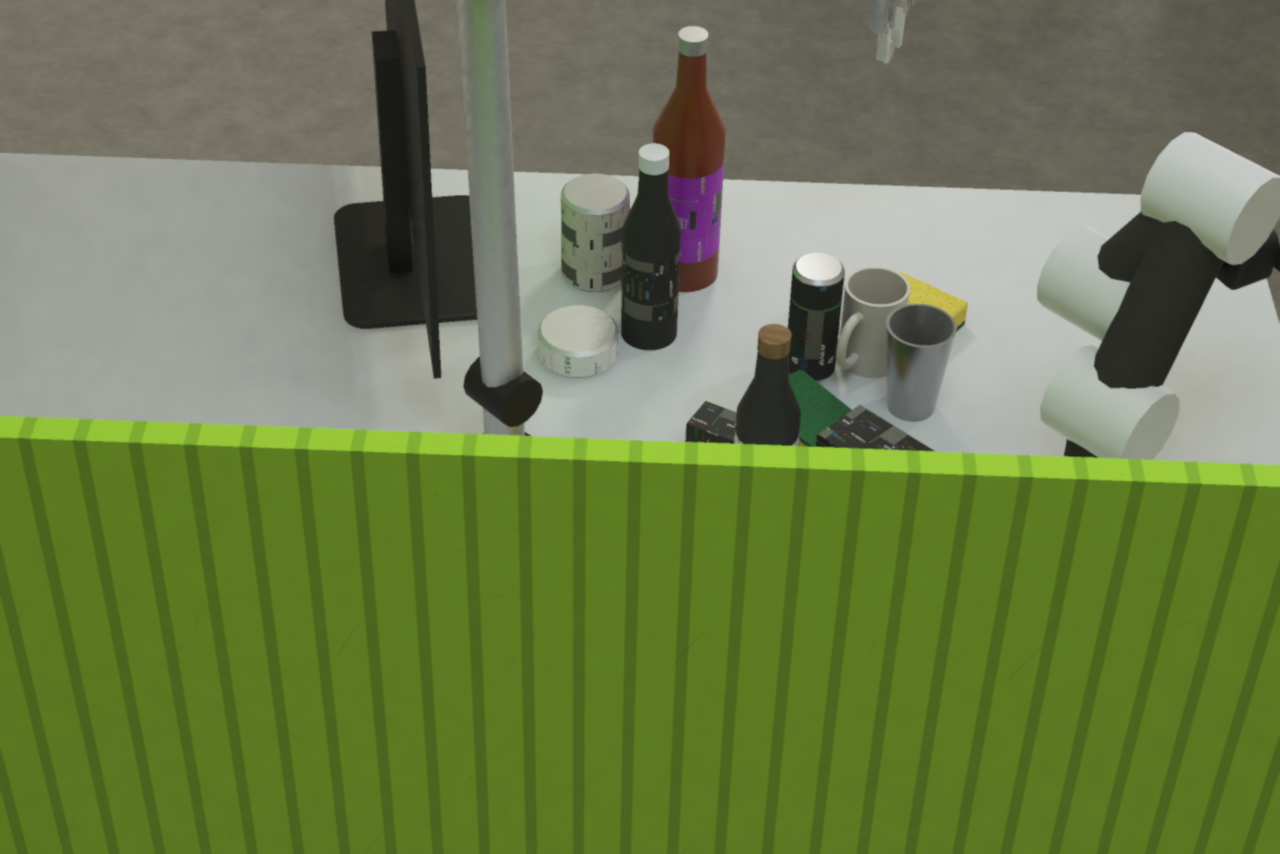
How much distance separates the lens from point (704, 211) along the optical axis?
2365 millimetres

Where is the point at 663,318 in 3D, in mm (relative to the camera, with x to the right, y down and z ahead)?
(24, -113, 2331)

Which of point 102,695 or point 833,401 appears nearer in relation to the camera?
point 102,695

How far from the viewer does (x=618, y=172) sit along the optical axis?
3.99 metres

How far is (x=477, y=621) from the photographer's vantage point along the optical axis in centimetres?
147.2

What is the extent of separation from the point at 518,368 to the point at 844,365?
1.229ft

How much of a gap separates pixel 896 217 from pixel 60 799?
1.28m

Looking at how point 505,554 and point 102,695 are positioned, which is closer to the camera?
point 505,554

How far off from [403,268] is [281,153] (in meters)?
1.67

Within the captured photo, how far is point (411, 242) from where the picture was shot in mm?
2472

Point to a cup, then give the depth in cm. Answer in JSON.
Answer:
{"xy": [917, 359], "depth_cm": 221.2}

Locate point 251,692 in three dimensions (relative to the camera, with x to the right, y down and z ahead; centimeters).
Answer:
(-26.5, 18.1, 152.6)

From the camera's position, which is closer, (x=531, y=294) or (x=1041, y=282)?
(x=1041, y=282)

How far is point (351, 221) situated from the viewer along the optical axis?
2499 mm

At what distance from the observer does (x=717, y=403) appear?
2294 mm

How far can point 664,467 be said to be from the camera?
4.511 ft

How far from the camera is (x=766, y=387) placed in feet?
6.68

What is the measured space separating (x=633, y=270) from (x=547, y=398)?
0.16 meters
